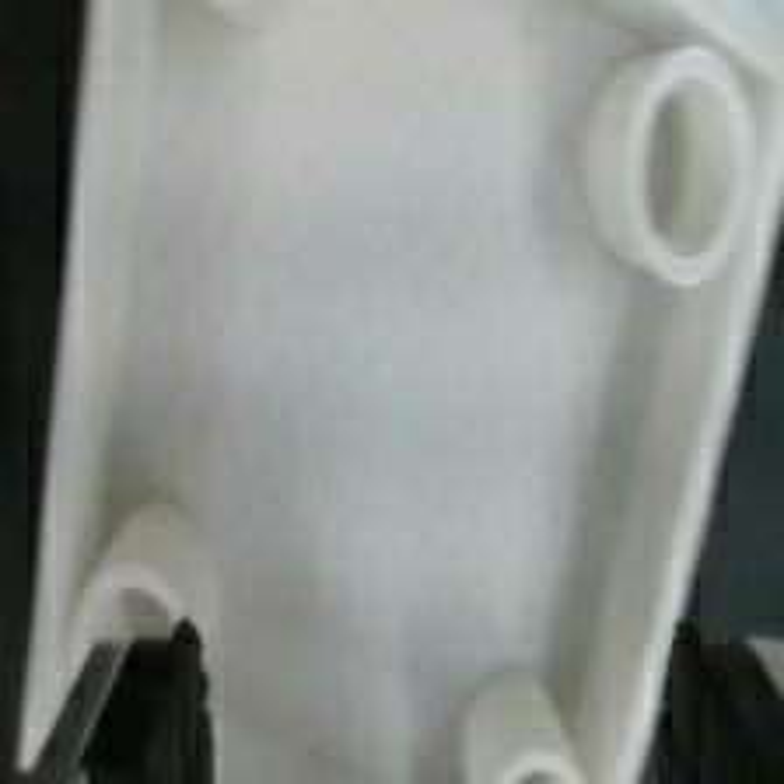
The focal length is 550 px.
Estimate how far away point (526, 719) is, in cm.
17.9
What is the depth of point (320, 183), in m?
0.164
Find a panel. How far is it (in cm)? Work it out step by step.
Pixel: (386, 351)
Edge pixels: (59, 353), (728, 415)
Span in the image = sqrt((728 - 59)^2 + (415 - 353)^2) = 672 px
Actual span ≈ 19.4 cm
Depth = focal length * actual span / span in the image = 550 * 19.4 / 672 = 15.9 cm
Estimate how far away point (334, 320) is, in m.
0.170
